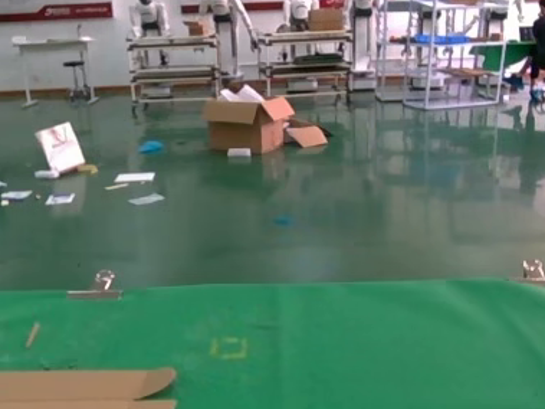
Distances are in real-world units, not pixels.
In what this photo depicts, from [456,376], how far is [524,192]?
3.381m

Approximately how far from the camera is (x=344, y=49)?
20.454ft

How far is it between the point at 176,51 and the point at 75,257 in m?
3.834

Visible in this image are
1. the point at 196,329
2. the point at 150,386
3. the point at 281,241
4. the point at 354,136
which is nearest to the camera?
the point at 150,386

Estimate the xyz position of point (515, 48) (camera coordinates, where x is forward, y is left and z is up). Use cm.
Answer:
(564.5, -244.7, 157.2)

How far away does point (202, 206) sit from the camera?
3496mm

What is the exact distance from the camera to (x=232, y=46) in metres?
6.191

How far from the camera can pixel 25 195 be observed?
3.713 metres

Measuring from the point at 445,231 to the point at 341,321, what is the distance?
8.446 feet

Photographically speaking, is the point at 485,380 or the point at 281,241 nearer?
the point at 485,380

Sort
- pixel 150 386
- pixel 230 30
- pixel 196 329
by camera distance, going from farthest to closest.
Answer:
pixel 230 30
pixel 196 329
pixel 150 386

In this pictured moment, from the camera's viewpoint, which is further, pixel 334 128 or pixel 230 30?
pixel 230 30

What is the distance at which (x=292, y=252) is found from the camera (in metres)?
2.867

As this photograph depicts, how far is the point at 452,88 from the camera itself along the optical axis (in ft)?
21.004

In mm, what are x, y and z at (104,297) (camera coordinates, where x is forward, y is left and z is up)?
(759, 227, -125)

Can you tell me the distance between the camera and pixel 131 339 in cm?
66.0

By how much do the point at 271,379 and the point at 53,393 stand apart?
0.708ft

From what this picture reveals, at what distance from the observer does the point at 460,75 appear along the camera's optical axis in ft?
20.418

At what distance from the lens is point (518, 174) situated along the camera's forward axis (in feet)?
13.030

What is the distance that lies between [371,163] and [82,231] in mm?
2203

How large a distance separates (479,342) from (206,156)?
403.5 cm

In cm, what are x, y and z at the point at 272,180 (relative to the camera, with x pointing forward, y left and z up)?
(395.0, 0.1, 16.7)
